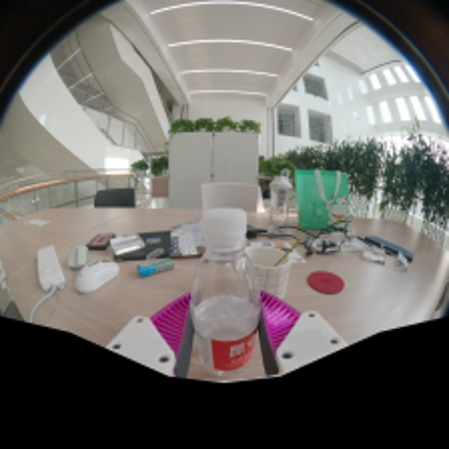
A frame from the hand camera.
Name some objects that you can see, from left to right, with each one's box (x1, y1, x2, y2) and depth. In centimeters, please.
white computer mouse: [74, 261, 118, 293], 25.8 cm
blue glue tube: [136, 259, 174, 277], 36.2 cm
white cabinet: [168, 132, 259, 208], 275.9 cm
white chair: [202, 182, 265, 212], 107.7 cm
white paper cup: [247, 249, 291, 299], 25.0 cm
green gift bag: [295, 170, 349, 229], 64.2 cm
red round coaster: [307, 271, 345, 295], 31.0 cm

